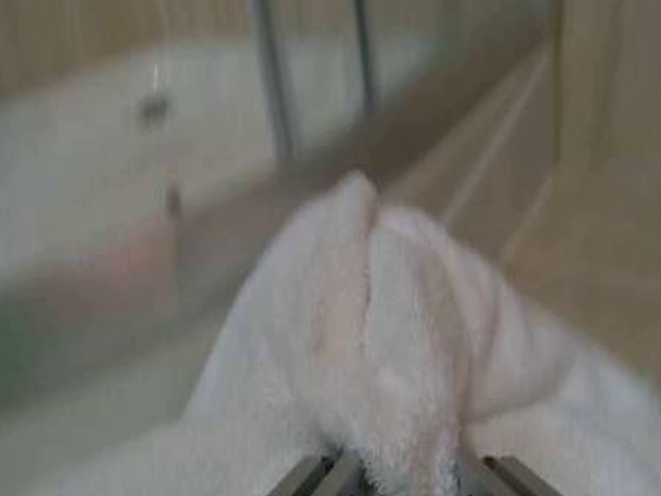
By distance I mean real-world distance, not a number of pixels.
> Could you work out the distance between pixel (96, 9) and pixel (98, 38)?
Around 40 mm
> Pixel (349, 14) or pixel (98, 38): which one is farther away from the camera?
Pixel (98, 38)
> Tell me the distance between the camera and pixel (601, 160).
Around 687 mm
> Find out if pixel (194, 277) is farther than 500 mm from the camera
Nope
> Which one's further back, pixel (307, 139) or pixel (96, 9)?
Pixel (96, 9)
